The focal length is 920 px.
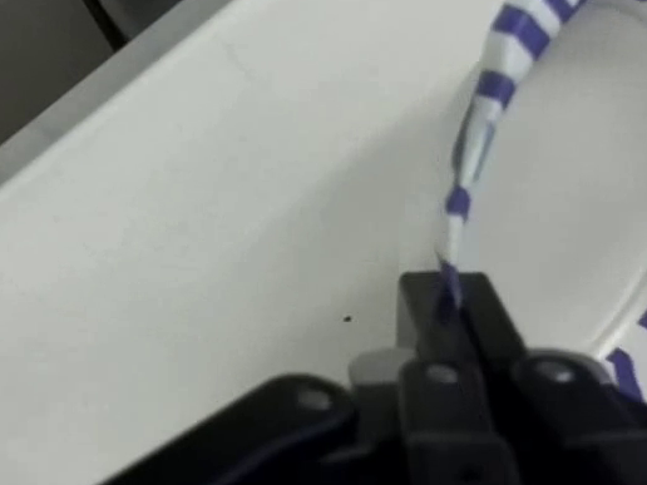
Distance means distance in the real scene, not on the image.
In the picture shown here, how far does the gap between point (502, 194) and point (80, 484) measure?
0.131 meters

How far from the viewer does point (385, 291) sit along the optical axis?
0.787ft

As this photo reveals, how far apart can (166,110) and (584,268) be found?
0.124 m

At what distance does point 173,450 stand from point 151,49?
122 millimetres

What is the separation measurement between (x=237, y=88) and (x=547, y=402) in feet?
0.375

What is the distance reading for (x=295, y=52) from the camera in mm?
209

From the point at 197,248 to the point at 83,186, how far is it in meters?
0.031

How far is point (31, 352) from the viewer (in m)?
0.217

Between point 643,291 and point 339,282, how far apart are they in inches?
3.54

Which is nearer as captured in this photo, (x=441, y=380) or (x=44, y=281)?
(x=441, y=380)

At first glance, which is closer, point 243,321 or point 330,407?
point 330,407

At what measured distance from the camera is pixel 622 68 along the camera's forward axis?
9.30 inches

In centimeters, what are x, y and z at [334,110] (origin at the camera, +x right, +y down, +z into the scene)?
(0.2, -3.1, 21.8)

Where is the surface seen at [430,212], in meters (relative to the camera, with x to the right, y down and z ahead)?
(0.027, -0.008, 0.235)

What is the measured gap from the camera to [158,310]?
222 mm

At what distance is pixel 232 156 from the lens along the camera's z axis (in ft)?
0.703

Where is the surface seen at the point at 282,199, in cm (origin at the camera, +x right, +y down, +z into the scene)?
(-1.0, -1.0, 22.2)

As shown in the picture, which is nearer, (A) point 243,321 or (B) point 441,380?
(B) point 441,380

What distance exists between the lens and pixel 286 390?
4.77 inches

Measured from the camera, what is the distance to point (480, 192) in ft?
0.779

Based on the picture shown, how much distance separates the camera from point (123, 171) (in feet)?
0.681
